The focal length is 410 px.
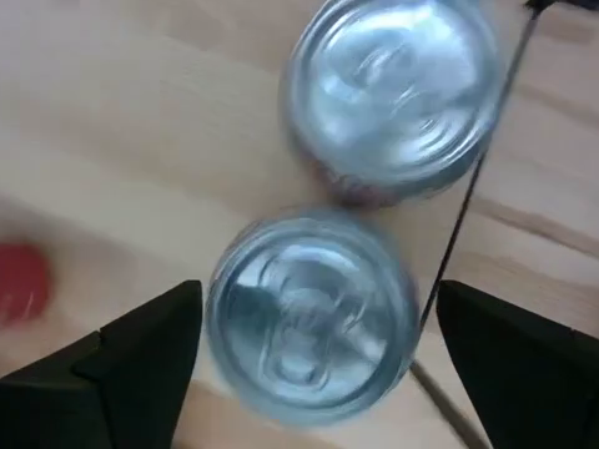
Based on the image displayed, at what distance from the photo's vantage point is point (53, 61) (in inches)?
9.86

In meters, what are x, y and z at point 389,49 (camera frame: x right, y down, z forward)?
(0.022, -0.044, 0.102)

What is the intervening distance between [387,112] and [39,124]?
24.2cm

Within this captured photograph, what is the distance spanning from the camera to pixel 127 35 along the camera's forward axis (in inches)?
9.66

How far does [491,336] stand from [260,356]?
0.175ft

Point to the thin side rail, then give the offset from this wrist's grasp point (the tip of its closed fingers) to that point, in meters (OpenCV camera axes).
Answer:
[463,212], offset (0.093, -0.027, 0.137)

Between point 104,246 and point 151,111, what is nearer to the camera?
point 151,111

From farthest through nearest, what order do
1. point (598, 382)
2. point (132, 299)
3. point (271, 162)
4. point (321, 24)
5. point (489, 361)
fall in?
point (132, 299) → point (271, 162) → point (321, 24) → point (489, 361) → point (598, 382)

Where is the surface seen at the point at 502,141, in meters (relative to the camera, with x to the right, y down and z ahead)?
(0.121, -0.050, 0.245)

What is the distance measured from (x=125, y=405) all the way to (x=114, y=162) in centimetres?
20.7

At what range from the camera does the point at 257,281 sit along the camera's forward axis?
4.02 inches

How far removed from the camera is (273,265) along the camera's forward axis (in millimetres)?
102

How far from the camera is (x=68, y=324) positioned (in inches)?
11.21

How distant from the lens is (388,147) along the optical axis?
0.101 metres

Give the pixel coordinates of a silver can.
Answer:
(310, 317)

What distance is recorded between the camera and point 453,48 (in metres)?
0.099

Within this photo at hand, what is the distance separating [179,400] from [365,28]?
100 mm

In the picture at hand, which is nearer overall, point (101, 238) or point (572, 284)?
point (572, 284)

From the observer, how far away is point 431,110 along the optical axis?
99 mm
